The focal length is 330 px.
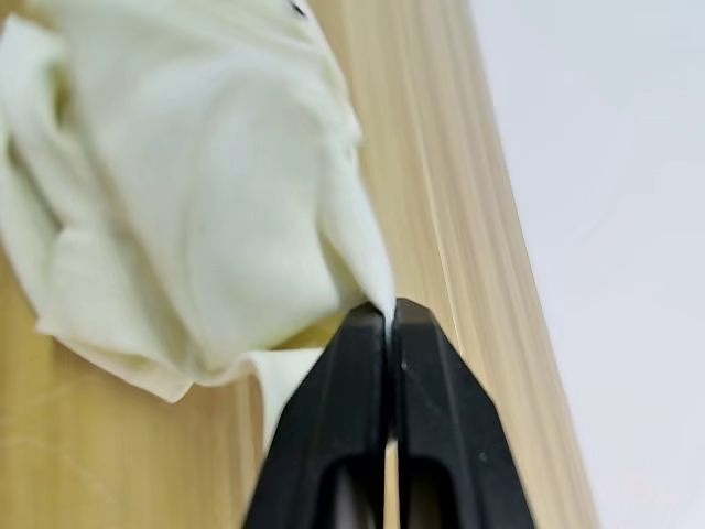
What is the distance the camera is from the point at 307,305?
9.6cm

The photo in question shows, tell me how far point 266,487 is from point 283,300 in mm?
53

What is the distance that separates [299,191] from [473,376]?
0.221 feet

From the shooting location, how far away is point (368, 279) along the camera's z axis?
8.5 cm

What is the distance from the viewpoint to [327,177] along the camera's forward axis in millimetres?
90

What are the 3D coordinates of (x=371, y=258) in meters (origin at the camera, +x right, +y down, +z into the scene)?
(0.003, -0.007, 0.086)

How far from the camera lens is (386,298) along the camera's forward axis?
8.2 cm

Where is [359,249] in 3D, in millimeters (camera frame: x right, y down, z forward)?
(0, -9, 86)

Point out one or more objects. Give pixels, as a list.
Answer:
- fabric [188, 198]

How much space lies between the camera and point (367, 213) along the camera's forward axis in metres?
0.089

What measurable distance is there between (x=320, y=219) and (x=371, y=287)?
2.4 centimetres

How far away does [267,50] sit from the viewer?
0.449ft

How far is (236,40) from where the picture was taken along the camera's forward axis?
0.458ft

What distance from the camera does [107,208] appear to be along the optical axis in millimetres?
148
